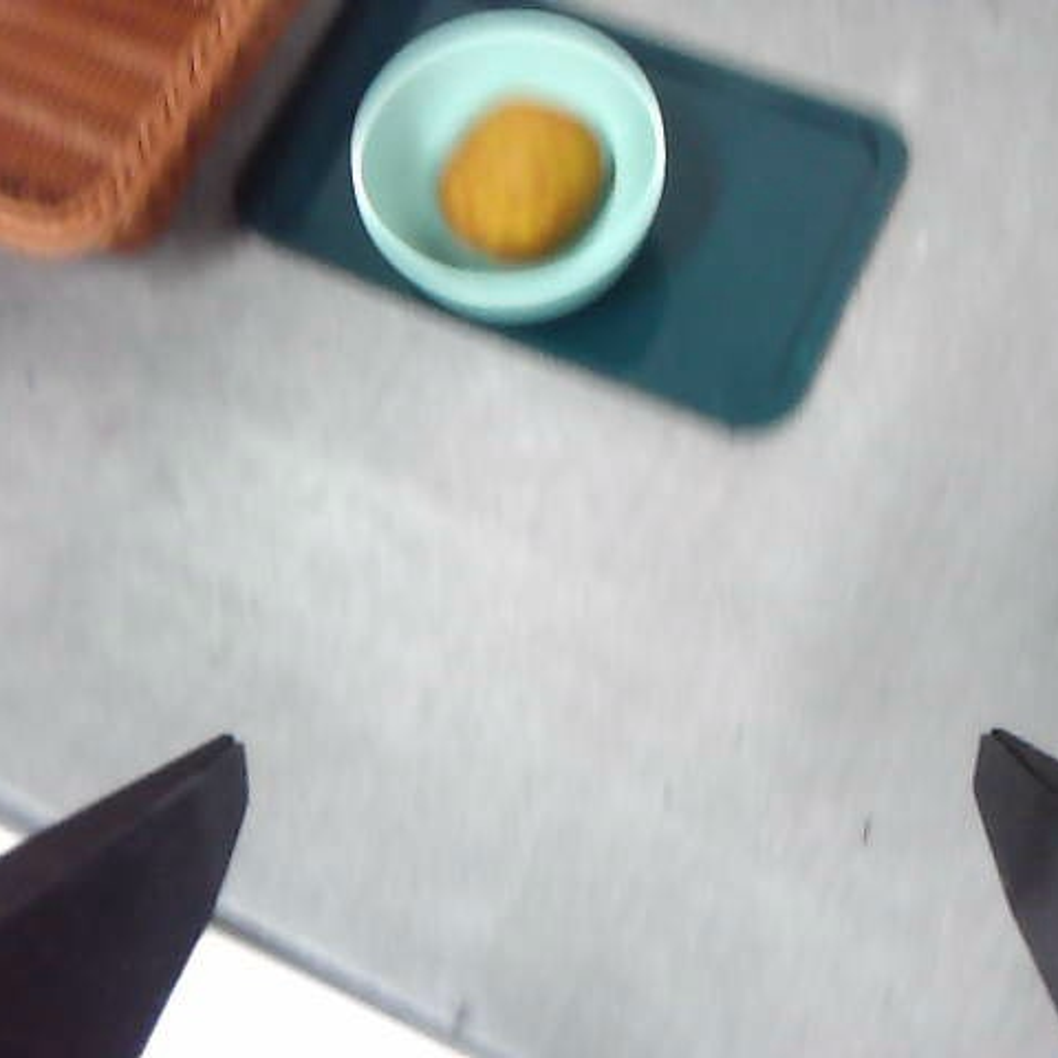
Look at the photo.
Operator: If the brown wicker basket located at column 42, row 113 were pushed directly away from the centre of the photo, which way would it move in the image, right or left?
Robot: left
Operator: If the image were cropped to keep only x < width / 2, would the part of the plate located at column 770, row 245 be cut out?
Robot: yes
